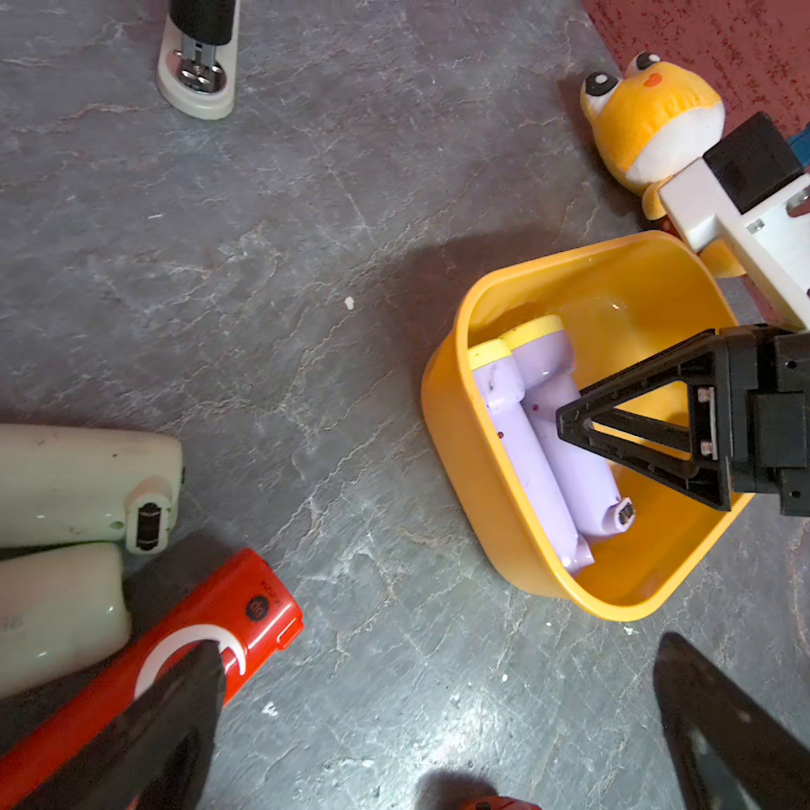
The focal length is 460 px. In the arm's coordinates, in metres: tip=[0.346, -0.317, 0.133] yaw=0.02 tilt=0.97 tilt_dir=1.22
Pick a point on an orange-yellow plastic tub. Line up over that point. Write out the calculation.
Orange-yellow plastic tub: at (630, 291)
Going straight down, the gripper lands at: (307, 636)
Error right in the picture ≈ 0.215 m
Error up in the picture ≈ 0.219 m
Picture right, in the arm's axes = (cos(yaw), sin(yaw)) = (cos(0.02), sin(0.02)) = (1.000, 0.020)
Picture up, in the arm's axes = (-sin(yaw), cos(yaw)) = (-0.020, 1.000)
Move = error right × picture right + error up × picture up = 0.215 × (1.000, 0.020) + 0.219 × (-0.020, 1.000) = (0.211, 0.223) m
Goal = tip + move = (0.346, -0.317) + (0.211, 0.223) = (0.557, -0.094) m
Length of the move = √(0.211² + 0.223²) = 0.307 m
Lined up already (within 0.02 m)? 0.307 ≥ 0.02, so no
